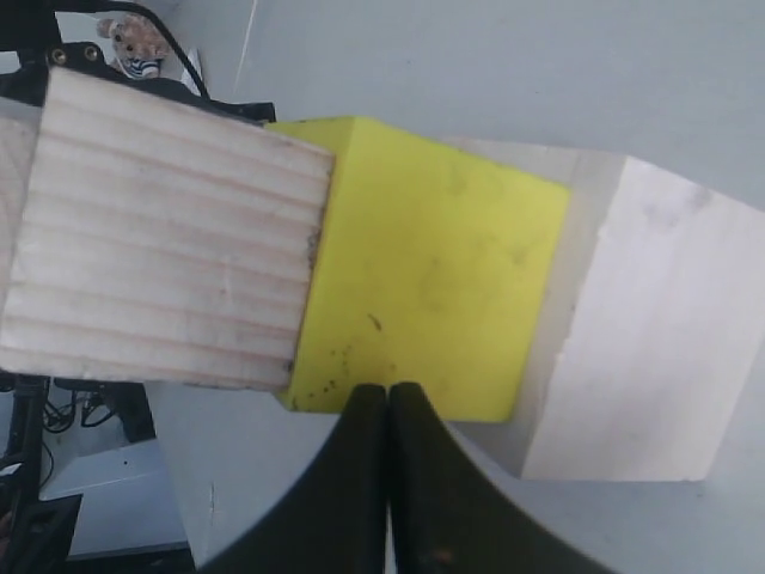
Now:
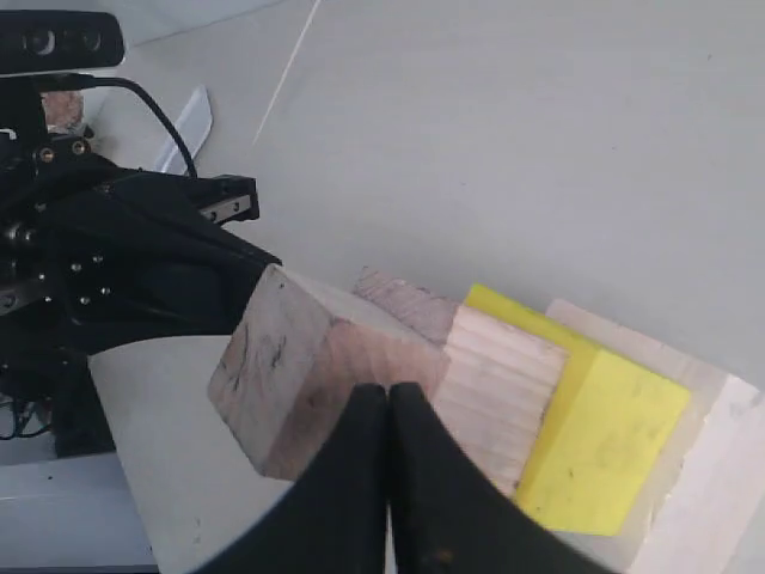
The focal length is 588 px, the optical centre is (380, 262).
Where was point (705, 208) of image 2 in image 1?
out of view
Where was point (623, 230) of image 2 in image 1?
[570, 57]
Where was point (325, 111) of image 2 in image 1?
[288, 35]
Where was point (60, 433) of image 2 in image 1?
[126, 418]
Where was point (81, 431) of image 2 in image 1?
[146, 414]
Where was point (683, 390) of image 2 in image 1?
[560, 192]
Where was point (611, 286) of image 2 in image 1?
[560, 130]
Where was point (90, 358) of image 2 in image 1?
hidden
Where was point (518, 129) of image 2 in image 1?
out of view
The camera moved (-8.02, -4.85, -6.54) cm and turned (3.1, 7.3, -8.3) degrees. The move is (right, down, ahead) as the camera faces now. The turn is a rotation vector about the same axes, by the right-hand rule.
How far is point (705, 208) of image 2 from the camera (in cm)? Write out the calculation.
Match in image 1: out of view, so can't triangulate
Depth by eye ≈ 31.7 cm
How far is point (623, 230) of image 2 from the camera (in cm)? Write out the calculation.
Match in image 1: (570, 57)
Lens distortion: small
With the camera's turn undone = (570, 57) rotated by (-3.1, -7.3, 8.3) degrees = (512, 121)
Disparity in x = 512 − 623 = -111 px
Pixels from centre = 512 − 380 = 132 px
Depth = (focal length × move right − pixels from centre × move ahead) ÷ disparity = (588 × (-8.02) − 132 × (-6.54)) ÷ (-111) = (-4715.76 − (-863.28)) ÷ (-111) = -3852.48 ÷ (-111) = 34.7 cm
